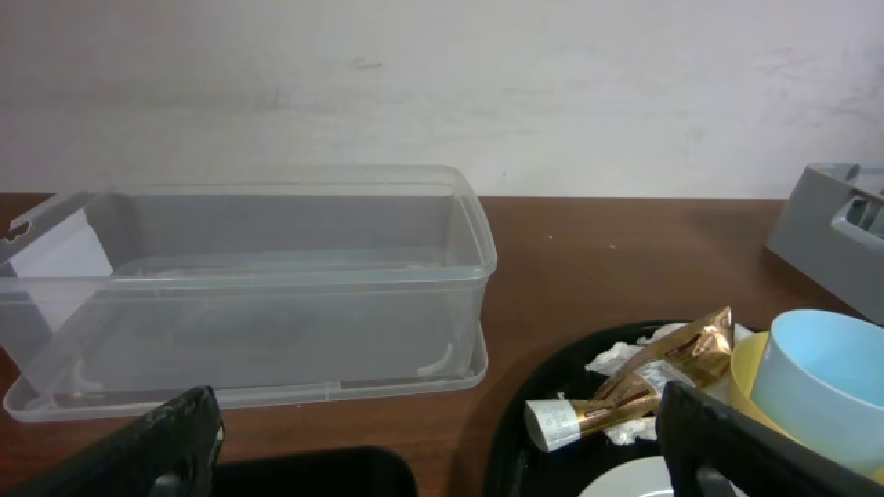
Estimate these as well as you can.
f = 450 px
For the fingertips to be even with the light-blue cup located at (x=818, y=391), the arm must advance 0.097 m.
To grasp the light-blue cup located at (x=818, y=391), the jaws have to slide right.
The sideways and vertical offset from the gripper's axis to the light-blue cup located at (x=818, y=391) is 0.188 m right and 0.088 m down.
